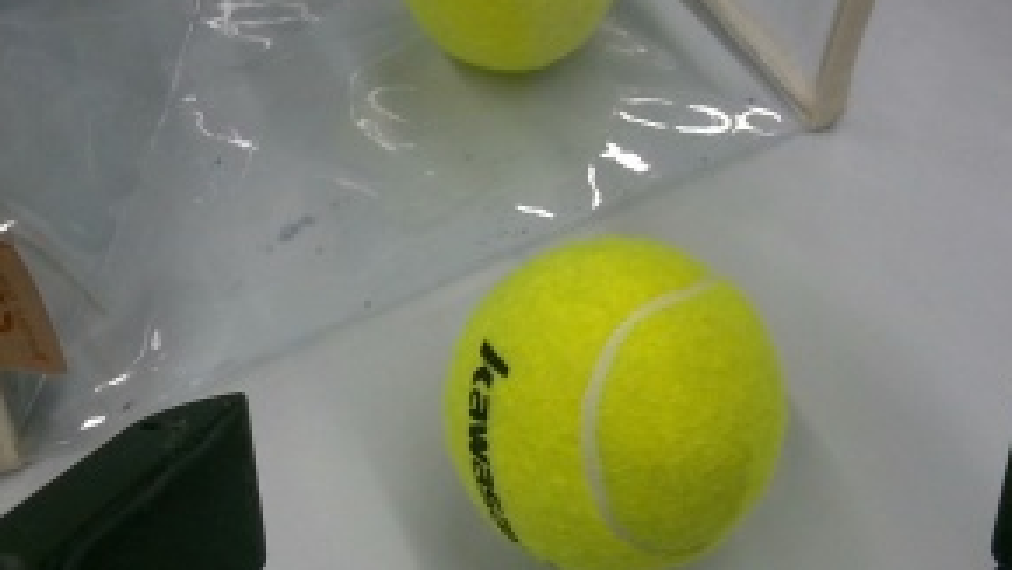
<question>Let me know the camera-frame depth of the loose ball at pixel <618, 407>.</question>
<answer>I'd estimate 12.1 cm.</answer>
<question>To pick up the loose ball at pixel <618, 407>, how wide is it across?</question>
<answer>About 6.0 cm across.</answer>
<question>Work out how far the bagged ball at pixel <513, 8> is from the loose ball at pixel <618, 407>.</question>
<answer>That's roughly 13.4 cm.</answer>
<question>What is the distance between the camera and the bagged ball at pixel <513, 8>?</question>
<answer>The bagged ball at pixel <513, 8> sits about 20.4 cm away.</answer>
